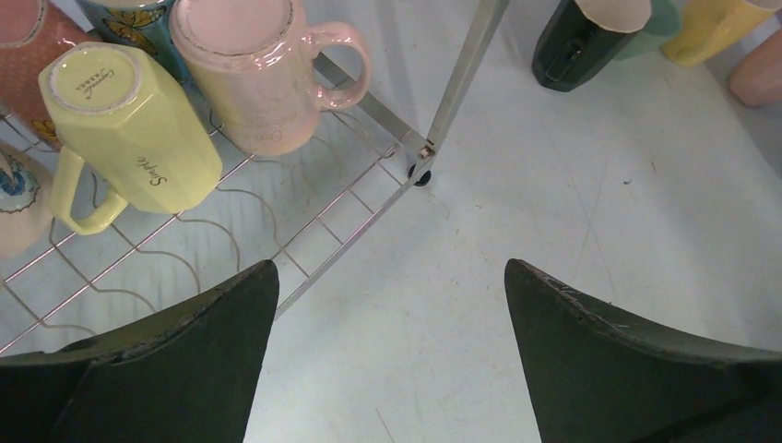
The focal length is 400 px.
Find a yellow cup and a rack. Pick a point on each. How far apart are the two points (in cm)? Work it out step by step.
Yellow cup: at (131, 131), depth ≈ 22.9 cm
Rack: at (297, 203), depth ≈ 38.5 cm
Offset in the image plane ≈ 6.9 cm
Depth offset = 38.5 − 22.9 = 15.6 cm
Distance = √(offset in the image plane² + depth offset²) = √(6.9² + 15.6²) = 17.1 cm
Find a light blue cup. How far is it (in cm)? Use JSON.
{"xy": [660, 29], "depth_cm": 47.6}
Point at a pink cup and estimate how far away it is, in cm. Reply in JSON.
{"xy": [39, 31], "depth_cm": 23.8}
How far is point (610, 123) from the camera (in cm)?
48.0
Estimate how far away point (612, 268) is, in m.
0.414
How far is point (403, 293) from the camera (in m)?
0.373
